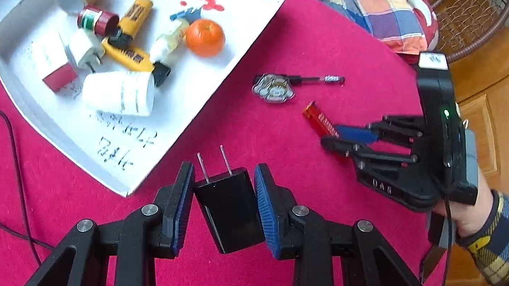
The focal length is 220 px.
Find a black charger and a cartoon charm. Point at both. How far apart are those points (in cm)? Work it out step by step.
Black charger: at (227, 200), depth ~ 11.4 cm
Cartoon charm: at (272, 87), depth ~ 22.3 cm
Gap across the image ~ 9.0 cm
Depth gap = 22.3 - 11.4 = 10.9 cm
Distance = sqrt(gap across the image**2 + depth gap**2) = sqrt(9.0**2 + 10.9**2) = 14.1 cm
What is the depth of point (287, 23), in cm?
28.8
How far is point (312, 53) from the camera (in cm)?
28.2
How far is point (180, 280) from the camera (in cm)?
15.8
